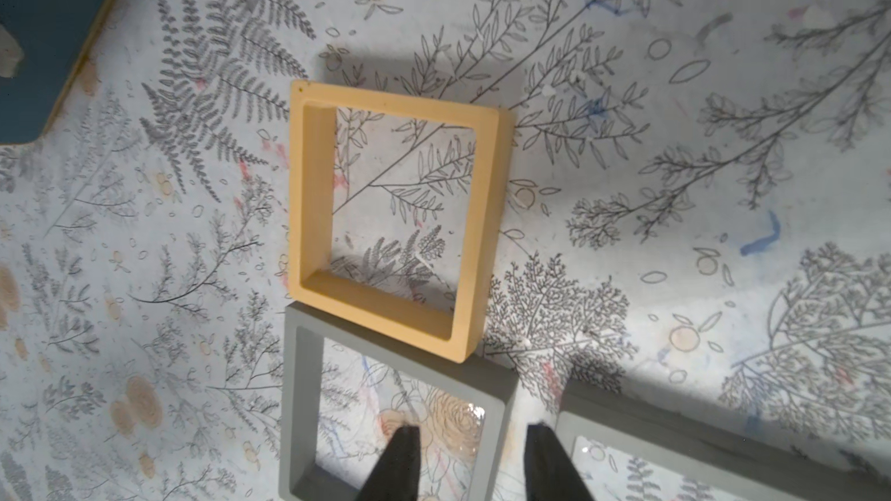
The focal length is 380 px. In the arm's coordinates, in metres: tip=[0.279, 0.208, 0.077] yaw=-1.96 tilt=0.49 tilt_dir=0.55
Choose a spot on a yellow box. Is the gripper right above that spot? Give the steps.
Yellow box: pixel (448, 336)
Going straight down, the gripper lands at: (538, 333)
Error right in the picture ≈ -0.032 m
Error up in the picture ≈ 0.001 m
Picture right, in the arm's axes = (cos(yaw), sin(yaw)) = (cos(-1.96), sin(-1.96)) = (-0.379, -0.925)
Picture up, in the arm's axes = (-sin(yaw), cos(yaw)) = (0.925, -0.379)
Move = error right × picture right + error up × picture up = -0.032 × (-0.379, -0.925) + 0.001 × (0.925, -0.379) = (0.013, 0.029) m
Goal = tip + move = (0.279, 0.208) + (0.013, 0.029) = (0.292, 0.237) m
Length of the move = √(0.013² + 0.029²) = 0.032 m
Lined up (within 0.02 m)? 0.032 ≥ 0.02, so no
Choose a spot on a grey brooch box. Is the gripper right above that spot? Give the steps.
Grey brooch box: pixel (478, 381)
Going straight down, the gripper lands at: (538, 333)
Error right in the picture ≈ -0.020 m
Error up in the picture ≈ -0.016 m
Picture right, in the arm's axes = (cos(yaw), sin(yaw)) = (cos(-1.96), sin(-1.96)) = (-0.379, -0.925)
Picture up, in the arm's axes = (-sin(yaw), cos(yaw)) = (0.925, -0.379)
Move = error right × picture right + error up × picture up = -0.020 × (-0.379, -0.925) + (-0.016) × (0.925, -0.379) = (-0.007, 0.025) m
Goal = tip + move = (0.279, 0.208) + (-0.007, 0.025) = (0.272, 0.233) m
Length of the move = √((-0.007)² + 0.025²) = 0.026 m
Lined up (within 0.02 m)? 0.026 ≥ 0.02, so no
